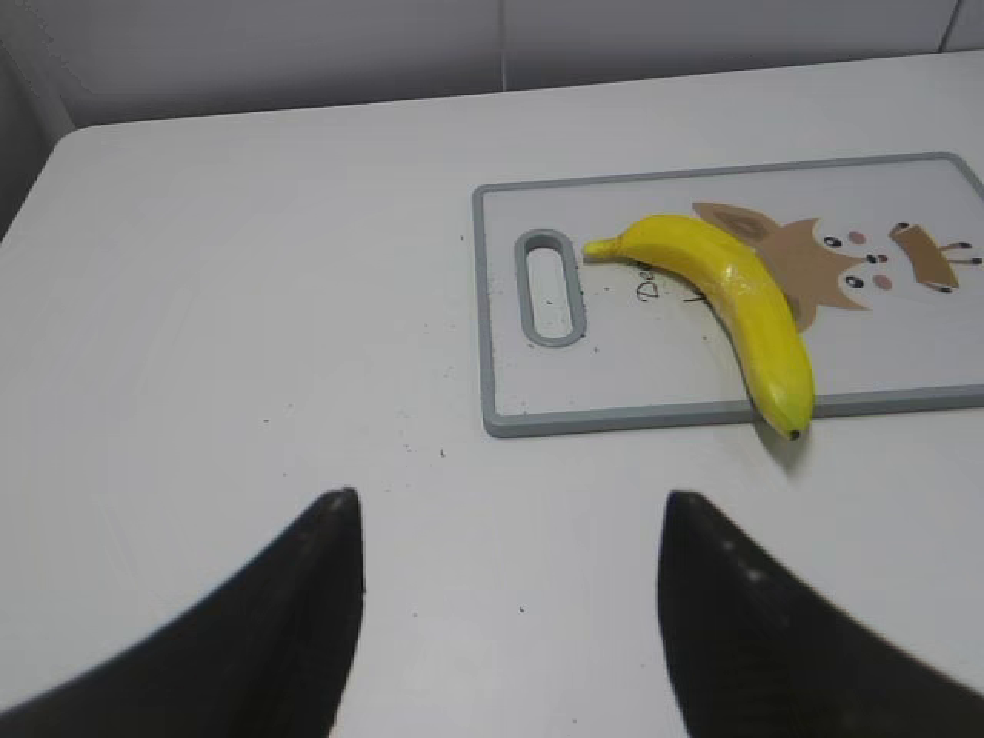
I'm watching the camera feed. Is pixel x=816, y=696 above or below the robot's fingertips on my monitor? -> Below.
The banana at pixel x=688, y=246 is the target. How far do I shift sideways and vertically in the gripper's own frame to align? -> Right 11.6 cm, then down 3.5 cm.
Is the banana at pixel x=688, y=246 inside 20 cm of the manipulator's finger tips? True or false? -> False.
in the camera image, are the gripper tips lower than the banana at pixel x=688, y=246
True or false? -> True.
